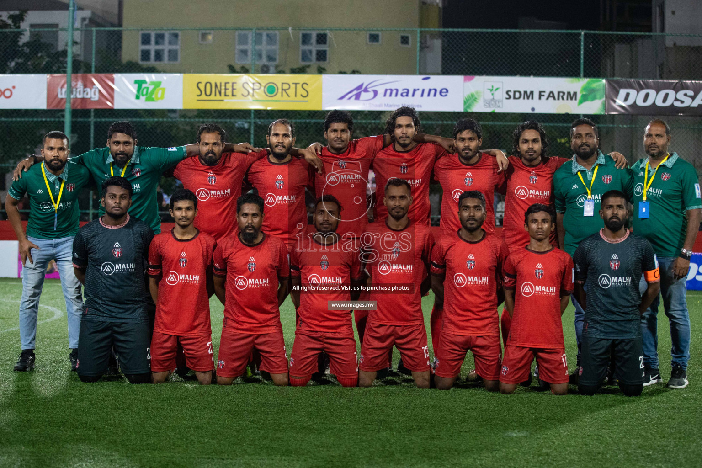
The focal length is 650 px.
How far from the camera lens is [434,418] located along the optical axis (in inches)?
165

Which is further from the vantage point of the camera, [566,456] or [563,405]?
[563,405]

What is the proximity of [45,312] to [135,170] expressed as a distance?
4212 mm

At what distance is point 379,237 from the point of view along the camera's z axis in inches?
207

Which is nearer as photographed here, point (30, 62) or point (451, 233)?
point (451, 233)

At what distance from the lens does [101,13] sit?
27.3m

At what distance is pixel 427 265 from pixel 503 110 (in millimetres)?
8429

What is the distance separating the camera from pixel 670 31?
19938 millimetres

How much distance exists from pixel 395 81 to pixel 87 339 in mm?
9311

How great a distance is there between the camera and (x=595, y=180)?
5410mm

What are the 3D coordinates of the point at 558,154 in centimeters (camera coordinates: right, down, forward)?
(489, -188, 1535)

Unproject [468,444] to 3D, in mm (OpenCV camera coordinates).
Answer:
(663, 1191, 3680)

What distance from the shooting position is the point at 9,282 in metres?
11.9

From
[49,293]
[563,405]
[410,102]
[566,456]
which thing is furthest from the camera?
[410,102]

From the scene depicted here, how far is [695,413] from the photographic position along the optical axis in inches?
170

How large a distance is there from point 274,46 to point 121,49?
20.1 ft

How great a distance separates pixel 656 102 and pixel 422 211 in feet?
31.2

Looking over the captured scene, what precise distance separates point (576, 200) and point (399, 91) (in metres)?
8.15

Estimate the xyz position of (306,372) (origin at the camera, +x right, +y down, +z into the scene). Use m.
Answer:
(-0.35, 1.10, 5.16)

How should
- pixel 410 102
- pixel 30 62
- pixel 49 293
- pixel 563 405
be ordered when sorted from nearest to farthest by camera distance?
pixel 563 405, pixel 49 293, pixel 410 102, pixel 30 62

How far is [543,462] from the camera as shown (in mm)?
3412

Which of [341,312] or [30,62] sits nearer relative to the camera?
[341,312]

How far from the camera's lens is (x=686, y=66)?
17047 millimetres
